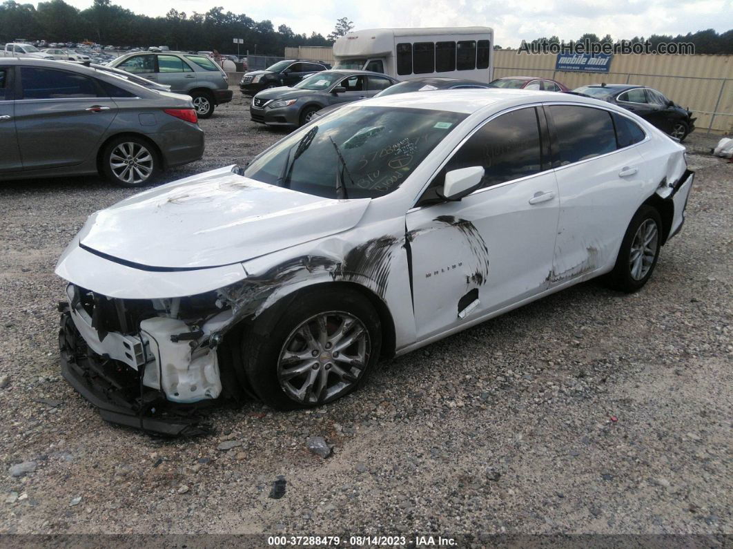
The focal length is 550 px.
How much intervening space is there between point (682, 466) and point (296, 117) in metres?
11.5

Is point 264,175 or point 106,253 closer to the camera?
point 106,253

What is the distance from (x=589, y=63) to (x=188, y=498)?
78.2 ft

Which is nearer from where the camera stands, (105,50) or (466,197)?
(466,197)

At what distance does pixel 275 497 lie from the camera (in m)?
2.41

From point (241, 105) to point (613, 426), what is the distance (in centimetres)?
1953

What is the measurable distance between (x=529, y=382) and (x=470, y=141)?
4.88 ft

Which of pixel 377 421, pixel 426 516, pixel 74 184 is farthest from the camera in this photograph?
pixel 74 184

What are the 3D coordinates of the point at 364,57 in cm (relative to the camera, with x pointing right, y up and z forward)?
(-7, 653, 1664)

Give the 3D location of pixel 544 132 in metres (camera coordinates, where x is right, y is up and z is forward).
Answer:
(1.19, 0.94, 3.69)

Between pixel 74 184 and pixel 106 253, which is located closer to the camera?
pixel 106 253

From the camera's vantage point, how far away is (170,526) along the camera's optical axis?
2244 mm

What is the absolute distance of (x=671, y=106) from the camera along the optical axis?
14.8 metres

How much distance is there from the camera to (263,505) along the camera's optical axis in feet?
7.75

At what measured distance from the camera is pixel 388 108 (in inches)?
146

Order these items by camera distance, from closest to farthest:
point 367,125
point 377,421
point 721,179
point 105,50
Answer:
point 377,421 < point 367,125 < point 721,179 < point 105,50

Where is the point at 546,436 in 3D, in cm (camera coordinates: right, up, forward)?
(93, -84, 285)

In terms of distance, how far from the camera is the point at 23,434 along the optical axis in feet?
9.00

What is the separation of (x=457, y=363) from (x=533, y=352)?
1.86 ft

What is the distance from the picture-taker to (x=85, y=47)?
157 feet

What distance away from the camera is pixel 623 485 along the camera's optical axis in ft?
8.30

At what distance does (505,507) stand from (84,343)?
233 centimetres

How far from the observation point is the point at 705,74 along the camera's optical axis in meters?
18.4
